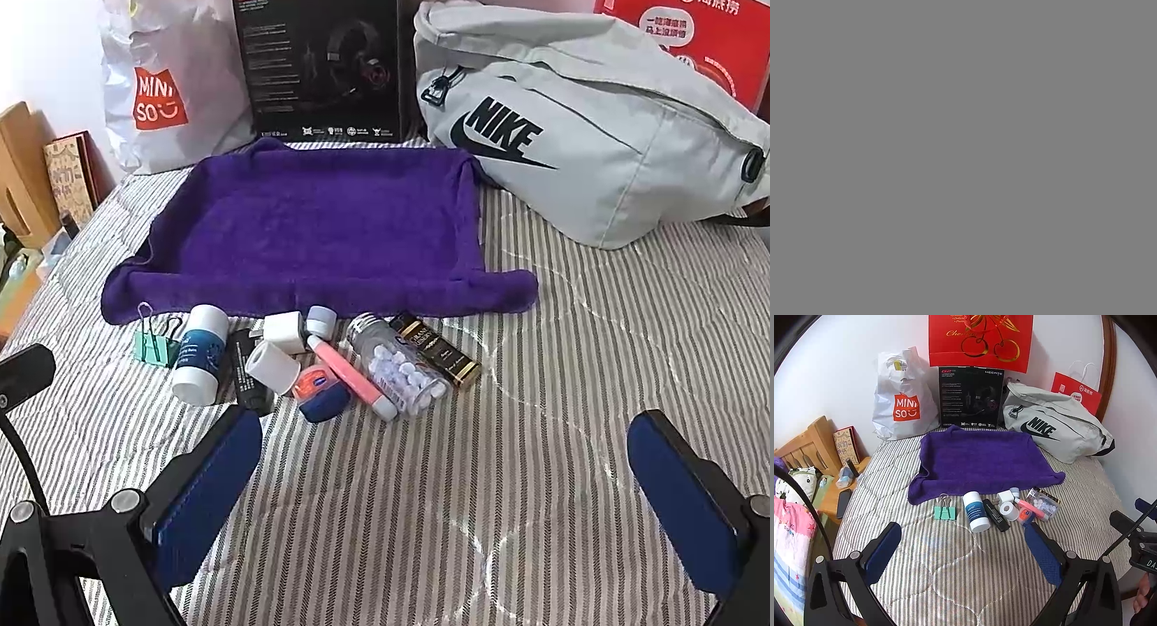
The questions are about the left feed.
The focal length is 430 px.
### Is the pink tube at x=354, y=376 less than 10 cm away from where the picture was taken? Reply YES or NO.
NO

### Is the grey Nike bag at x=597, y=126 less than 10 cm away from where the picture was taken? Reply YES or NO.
NO

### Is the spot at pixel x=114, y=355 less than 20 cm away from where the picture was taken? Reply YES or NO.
NO

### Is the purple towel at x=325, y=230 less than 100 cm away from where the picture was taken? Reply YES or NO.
YES

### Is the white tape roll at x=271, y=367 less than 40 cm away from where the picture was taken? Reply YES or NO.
YES

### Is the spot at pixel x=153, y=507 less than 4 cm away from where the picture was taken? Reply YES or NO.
NO

